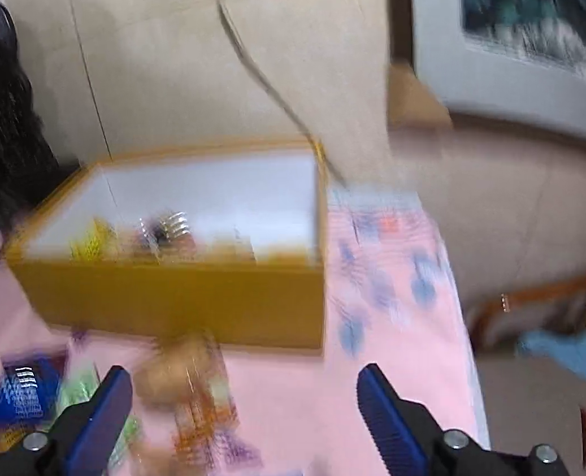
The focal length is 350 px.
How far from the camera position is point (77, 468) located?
0.06 metres

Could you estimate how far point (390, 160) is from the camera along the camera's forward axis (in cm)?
53.7

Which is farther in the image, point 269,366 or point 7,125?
point 7,125

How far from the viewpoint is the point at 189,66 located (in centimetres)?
46.7

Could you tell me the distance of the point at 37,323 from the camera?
34.3cm

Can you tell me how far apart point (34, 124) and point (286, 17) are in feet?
1.41

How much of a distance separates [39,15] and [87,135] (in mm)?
263

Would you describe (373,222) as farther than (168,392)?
Yes

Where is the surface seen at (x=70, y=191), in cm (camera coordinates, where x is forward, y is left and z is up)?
(38.7, 28.8, 7.0)

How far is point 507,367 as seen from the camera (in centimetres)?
54.9

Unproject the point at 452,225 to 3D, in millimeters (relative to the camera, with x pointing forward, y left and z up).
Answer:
(594, -295, 29)

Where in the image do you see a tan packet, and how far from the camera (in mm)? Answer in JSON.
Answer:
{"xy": [177, 367], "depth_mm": 235}

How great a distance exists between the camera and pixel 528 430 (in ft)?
1.42

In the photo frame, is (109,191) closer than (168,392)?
No

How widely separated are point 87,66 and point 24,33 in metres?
0.17

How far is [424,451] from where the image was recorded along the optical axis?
0.07 metres

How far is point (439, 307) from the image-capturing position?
13.70 inches

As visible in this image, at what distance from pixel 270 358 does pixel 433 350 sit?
158 millimetres
